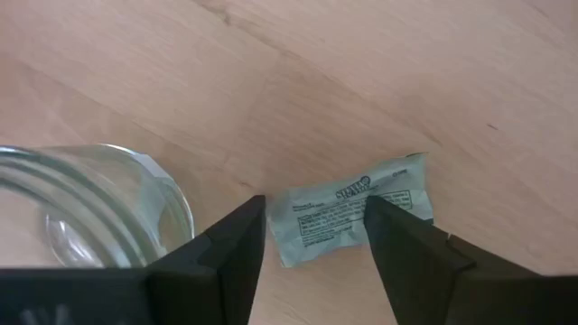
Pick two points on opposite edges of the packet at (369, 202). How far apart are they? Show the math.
Real size ≈ 5.4 cm
Opposite edges: (272, 233), (426, 185)
Size in pixels = √((426 − 272)² + (233 − 185)²) = 161 px
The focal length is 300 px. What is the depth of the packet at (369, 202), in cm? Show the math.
Depth = focal length × real size ÷ size in pixels = 300 × 5.4 ÷ 161 = 10.1 cm
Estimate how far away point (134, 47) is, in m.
0.092
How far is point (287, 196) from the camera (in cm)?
10.1
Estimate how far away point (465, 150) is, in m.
0.097
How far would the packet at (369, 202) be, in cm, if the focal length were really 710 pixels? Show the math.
Depth = focal length × real size ÷ size in pixels = 710 × 5.4 ÷ 161 = 23.8 cm
